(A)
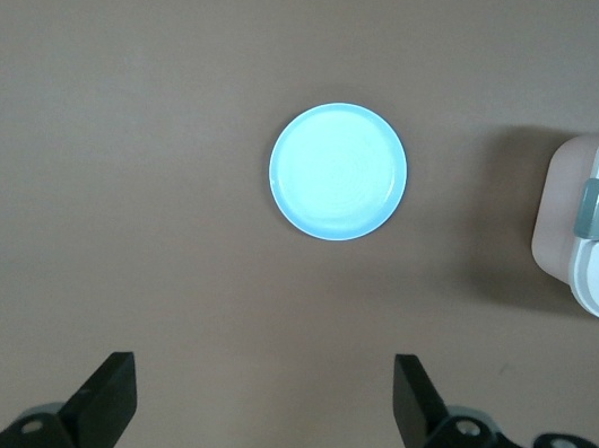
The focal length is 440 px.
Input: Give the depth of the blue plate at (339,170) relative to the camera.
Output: 60.6cm
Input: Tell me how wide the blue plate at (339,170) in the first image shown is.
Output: 18.8cm
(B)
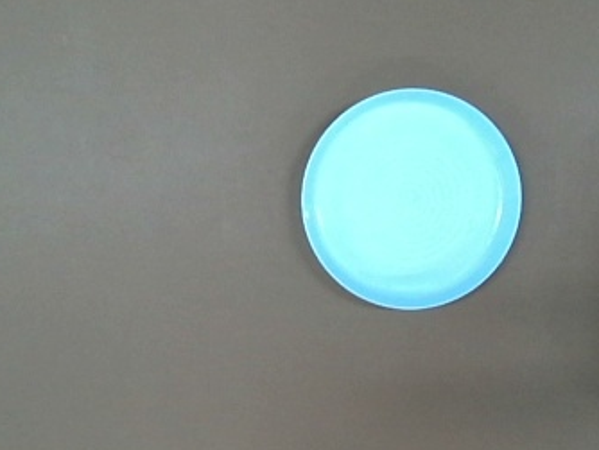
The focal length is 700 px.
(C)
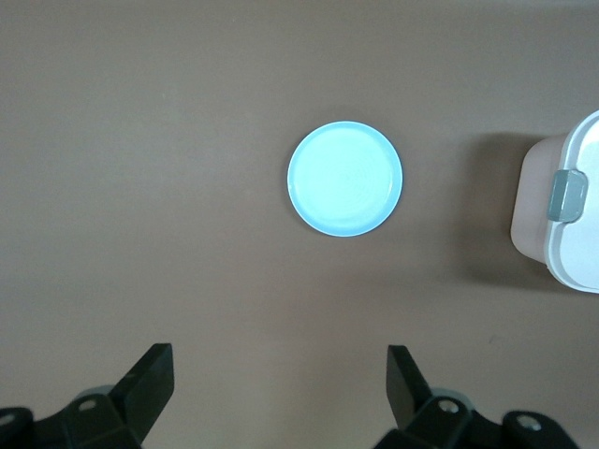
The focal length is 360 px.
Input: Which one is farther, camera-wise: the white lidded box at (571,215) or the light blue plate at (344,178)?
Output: the light blue plate
